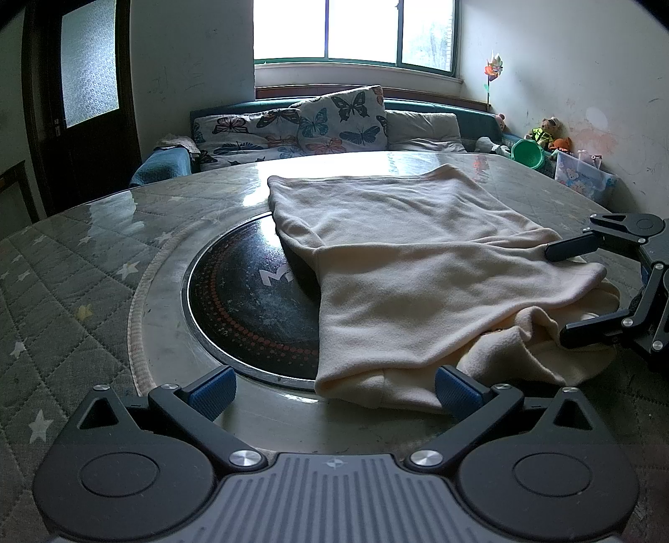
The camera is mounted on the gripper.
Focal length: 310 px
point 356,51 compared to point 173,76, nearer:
point 173,76
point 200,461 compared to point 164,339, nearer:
point 200,461
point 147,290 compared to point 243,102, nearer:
point 147,290
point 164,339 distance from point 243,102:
1.94 metres
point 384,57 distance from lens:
2.22 metres
